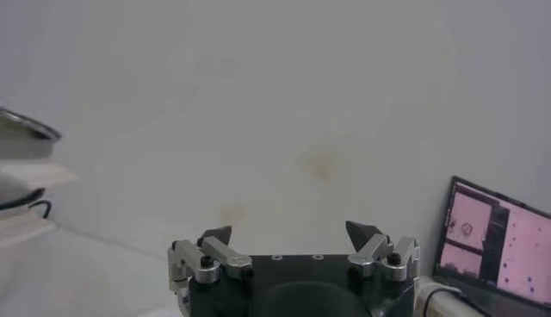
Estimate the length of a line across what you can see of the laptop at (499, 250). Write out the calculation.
Real span ≈ 26.7 cm
Opposite edges: (489, 301), (510, 198)
Apparent span = √((510 - 489)² + (301 - 198)²) = 105 px
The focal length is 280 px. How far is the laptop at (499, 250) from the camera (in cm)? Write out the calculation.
Distance from the camera = focal length · real span / apparent span = 280 · 26.7 / 105 = 71.2 cm
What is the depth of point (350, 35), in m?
0.673
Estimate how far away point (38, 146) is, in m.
0.299
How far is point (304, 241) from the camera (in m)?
0.665
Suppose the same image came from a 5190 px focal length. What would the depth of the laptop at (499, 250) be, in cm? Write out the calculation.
Distance from the camera = focal length · real span / apparent span = 5190 · 26.7 / 105 = 1319.7 cm
